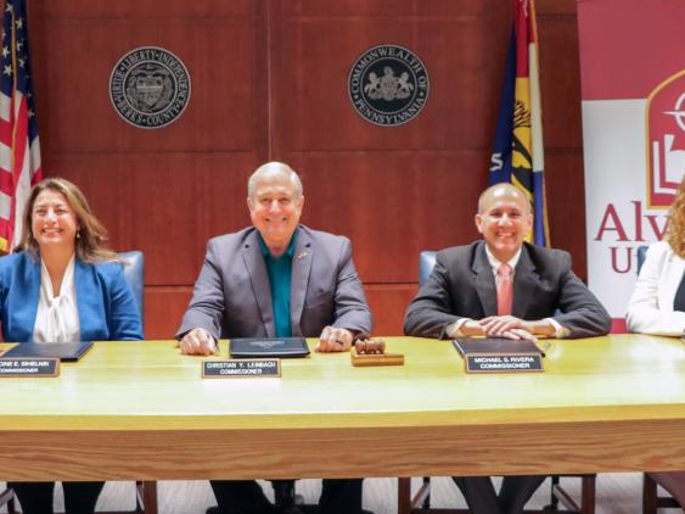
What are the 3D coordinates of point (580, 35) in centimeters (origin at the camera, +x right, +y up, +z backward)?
(110, 103, -412)

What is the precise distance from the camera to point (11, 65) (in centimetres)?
407

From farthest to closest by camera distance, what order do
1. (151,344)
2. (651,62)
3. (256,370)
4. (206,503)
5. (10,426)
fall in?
(651,62)
(206,503)
(151,344)
(256,370)
(10,426)

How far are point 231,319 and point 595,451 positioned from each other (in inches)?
56.8

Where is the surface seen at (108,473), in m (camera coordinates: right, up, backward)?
(-0.44, -0.41, -1.64)

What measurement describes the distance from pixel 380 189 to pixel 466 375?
2.59 meters

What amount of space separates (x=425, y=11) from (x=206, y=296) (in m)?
2.30

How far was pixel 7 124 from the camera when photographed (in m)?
4.08

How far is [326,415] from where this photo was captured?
5.34ft

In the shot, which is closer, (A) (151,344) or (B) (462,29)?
(A) (151,344)

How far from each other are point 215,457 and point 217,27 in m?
3.14

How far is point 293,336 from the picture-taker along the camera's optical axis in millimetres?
2726

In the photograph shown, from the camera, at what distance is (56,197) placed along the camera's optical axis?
2645 millimetres

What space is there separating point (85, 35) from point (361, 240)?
5.69 feet

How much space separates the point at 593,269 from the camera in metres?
4.15

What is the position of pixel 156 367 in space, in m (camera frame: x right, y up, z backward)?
(-0.45, -0.27, -2.10)

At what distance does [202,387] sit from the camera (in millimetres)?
1845

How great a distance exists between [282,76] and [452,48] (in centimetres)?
86

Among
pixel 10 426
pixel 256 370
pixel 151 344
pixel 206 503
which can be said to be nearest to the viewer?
pixel 10 426

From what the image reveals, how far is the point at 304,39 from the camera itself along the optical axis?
440cm

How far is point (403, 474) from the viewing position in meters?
1.67

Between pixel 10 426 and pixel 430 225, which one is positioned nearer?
pixel 10 426
